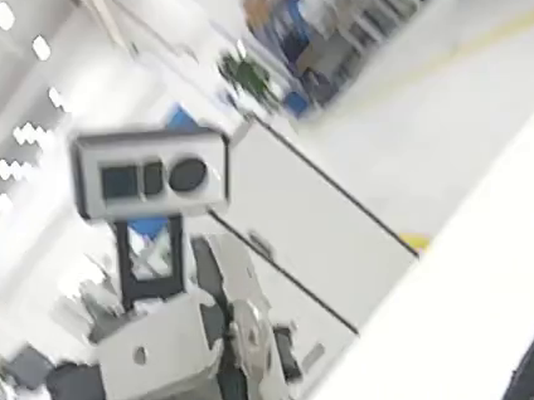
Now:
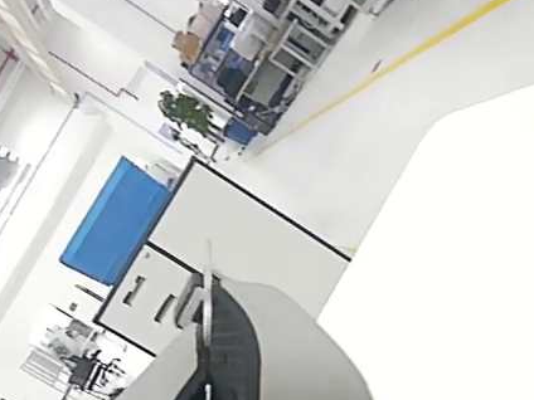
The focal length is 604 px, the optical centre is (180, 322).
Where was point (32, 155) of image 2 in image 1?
[83, 104]
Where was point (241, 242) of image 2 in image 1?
[297, 215]
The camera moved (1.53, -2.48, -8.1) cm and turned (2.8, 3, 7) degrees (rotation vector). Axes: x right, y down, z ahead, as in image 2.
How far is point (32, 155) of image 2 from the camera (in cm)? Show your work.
In image 1: (83, 104)
Lens distortion: small
With the camera's turn undone = (83, 104) rotated by (-2.8, -3, -7) degrees = (28, 150)
Shift in y = 150 - 155 = -5 px, too small to triangulate
Depth ≈ 641.9 cm
